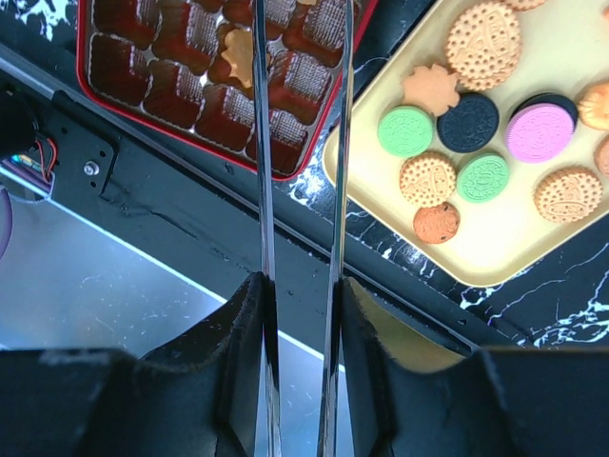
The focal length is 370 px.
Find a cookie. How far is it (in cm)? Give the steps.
Pixel: (468, 123)
Opposite edges: (452, 107), (487, 142)
Span in the image = sqrt((487 - 452)^2 + (142 - 107)^2) = 49 px
Real span ≈ 4.0 cm
Depth = focal length * real span / span in the image = 370 * 4.0 / 49 = 30.2 cm
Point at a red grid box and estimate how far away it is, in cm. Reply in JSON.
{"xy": [182, 67], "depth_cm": 27.5}
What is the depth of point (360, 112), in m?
0.306
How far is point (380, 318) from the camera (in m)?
0.097
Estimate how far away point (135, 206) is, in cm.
39.4
